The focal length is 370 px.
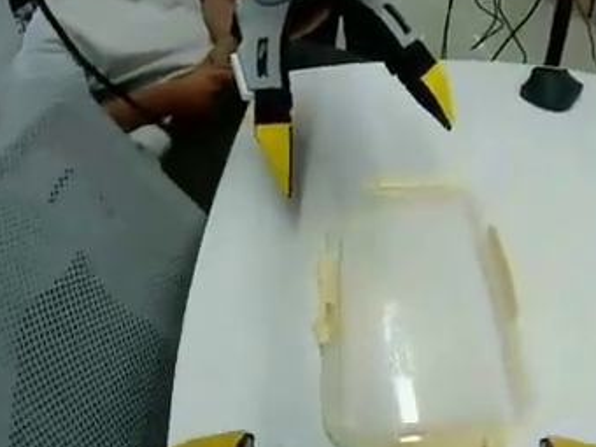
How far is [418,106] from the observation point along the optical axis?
35.4 cm

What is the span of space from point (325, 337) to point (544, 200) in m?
0.196

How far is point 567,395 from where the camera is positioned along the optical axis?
141mm

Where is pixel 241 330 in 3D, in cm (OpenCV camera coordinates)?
(-3.7, 6.4, 21.9)

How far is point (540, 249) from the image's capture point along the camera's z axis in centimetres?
20.8

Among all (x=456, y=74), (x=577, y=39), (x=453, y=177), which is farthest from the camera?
(x=577, y=39)

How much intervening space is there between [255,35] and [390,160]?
15.3cm

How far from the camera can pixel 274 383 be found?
0.628ft

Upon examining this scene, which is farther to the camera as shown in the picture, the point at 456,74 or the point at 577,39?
the point at 577,39

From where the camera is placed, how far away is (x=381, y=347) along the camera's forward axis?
19.0cm

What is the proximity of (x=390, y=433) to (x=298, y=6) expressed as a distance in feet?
0.855

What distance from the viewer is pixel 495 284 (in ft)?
0.653

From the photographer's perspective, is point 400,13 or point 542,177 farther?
point 542,177

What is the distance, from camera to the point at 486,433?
0.141 m

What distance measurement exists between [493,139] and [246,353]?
0.274 m

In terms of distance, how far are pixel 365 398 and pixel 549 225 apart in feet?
0.587

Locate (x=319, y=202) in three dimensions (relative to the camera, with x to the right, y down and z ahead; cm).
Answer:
(1.6, -1.6, 28.0)

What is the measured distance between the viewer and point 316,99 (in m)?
0.399

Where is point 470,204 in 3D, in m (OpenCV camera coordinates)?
(0.125, -0.016, 0.248)

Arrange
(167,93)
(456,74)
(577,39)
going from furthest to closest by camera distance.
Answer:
(577,39), (167,93), (456,74)

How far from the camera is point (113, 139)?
0.250m

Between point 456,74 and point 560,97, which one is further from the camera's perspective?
point 456,74

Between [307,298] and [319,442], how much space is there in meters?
0.088
